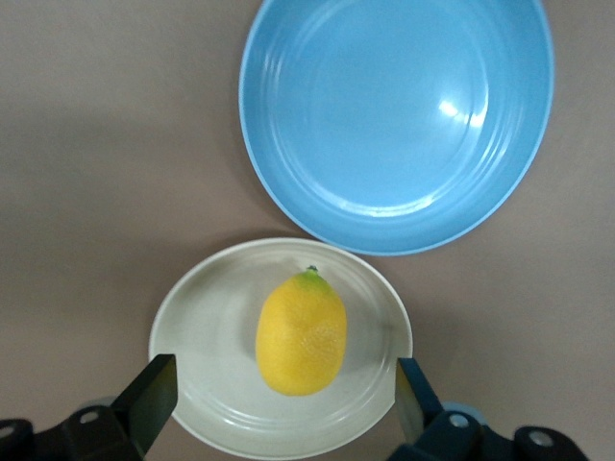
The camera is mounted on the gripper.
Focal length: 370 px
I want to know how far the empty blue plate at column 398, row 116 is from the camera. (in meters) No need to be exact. roughly 0.25m
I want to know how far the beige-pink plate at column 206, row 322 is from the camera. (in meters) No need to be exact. roughly 0.28m
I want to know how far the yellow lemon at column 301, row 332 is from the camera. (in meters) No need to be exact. roughly 0.23m
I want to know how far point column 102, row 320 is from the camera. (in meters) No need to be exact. roughly 0.28m
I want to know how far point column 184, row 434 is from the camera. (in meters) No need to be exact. roughly 0.32m
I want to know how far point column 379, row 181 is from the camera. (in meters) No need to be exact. roughly 0.26m
